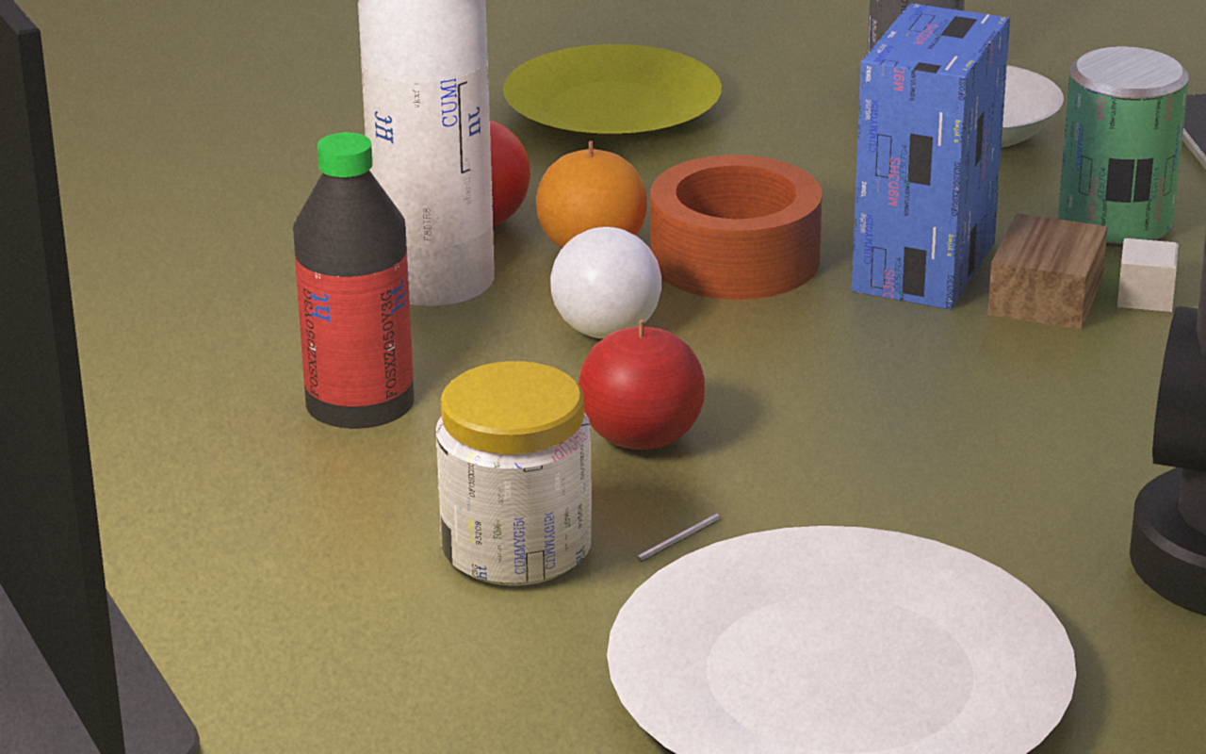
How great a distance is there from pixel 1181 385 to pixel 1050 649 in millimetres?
147

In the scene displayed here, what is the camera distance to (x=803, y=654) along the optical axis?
4.565 ft

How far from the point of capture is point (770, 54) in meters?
2.053

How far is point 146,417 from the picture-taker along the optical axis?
5.268ft

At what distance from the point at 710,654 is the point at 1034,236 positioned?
44.8cm

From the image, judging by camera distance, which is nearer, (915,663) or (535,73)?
(915,663)

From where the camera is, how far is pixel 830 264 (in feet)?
5.786

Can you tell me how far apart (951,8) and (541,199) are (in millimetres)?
368

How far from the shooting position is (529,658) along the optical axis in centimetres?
139.8

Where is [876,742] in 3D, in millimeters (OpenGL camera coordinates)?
(131, -174, -1329)

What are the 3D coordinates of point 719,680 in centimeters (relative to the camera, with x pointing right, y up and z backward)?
(5.7, -14.9, -137.3)

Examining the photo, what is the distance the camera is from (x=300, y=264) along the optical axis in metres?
1.558

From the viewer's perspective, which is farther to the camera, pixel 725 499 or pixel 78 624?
pixel 725 499

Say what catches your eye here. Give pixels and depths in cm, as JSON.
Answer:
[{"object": "jar", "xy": [514, 473], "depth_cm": 141.2}]

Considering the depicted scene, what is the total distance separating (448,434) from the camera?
1.431m

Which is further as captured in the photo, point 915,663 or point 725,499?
point 725,499

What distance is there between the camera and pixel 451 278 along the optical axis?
67.46 inches

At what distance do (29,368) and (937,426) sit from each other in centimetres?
66.9
